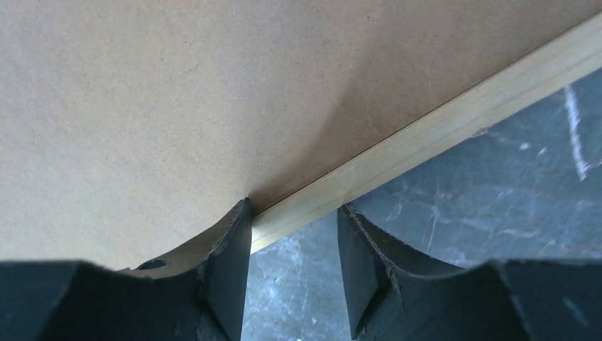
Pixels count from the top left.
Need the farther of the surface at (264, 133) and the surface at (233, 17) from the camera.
The surface at (264, 133) is the farther one.

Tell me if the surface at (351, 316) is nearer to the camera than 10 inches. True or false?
True

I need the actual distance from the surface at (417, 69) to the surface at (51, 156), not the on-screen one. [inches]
Best guess: 8 inches.

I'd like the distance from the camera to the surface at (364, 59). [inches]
The depth is 5 inches.

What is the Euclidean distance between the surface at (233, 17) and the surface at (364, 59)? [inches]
Just about 2 inches.

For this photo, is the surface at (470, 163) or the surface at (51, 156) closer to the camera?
The nearer one is the surface at (470, 163).

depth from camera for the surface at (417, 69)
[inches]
The depth is 5 inches.

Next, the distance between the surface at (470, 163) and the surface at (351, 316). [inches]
roughly 3 inches

